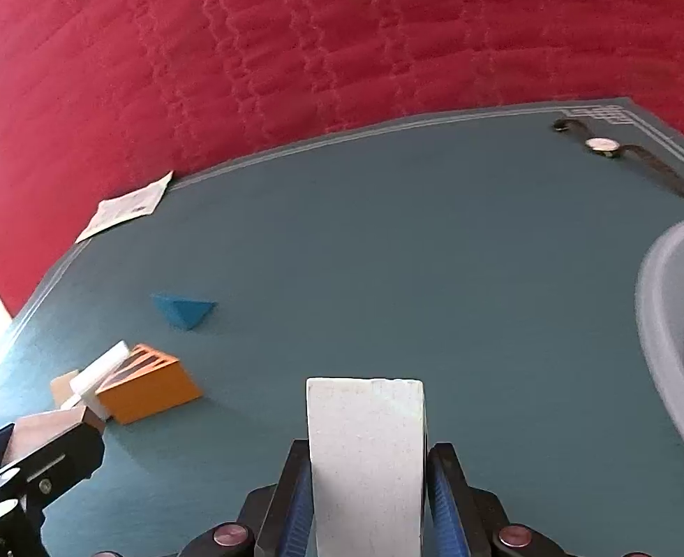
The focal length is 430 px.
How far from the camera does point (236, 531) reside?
0.072m

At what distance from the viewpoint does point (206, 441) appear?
0.189 metres

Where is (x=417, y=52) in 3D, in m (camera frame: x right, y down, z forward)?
(0.084, -0.275, 0.458)

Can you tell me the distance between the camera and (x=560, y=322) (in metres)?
0.187

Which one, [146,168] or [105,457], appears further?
[146,168]

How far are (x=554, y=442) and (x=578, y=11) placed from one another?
1.673 ft

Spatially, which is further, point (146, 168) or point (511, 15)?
point (146, 168)

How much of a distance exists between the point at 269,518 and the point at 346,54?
19.98 inches

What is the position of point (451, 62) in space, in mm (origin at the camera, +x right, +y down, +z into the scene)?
(126, -265, 459)

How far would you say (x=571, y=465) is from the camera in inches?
5.11

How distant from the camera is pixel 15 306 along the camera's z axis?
738 mm

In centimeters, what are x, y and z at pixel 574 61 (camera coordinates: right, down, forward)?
(27.9, -28.3, 42.7)

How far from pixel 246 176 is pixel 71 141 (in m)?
0.329

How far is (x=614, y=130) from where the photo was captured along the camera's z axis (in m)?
0.363

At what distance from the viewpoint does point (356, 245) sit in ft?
0.957

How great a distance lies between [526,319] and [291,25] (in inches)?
17.56

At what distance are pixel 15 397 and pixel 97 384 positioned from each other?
159 mm

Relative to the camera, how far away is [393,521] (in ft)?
0.313

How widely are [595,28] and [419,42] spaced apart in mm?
225

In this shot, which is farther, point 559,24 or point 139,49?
point 139,49

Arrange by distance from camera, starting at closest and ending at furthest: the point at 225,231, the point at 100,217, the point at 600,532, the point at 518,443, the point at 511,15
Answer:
the point at 600,532
the point at 518,443
the point at 225,231
the point at 511,15
the point at 100,217

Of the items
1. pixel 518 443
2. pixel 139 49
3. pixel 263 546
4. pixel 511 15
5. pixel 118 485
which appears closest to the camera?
pixel 263 546

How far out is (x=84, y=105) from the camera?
51.1 centimetres
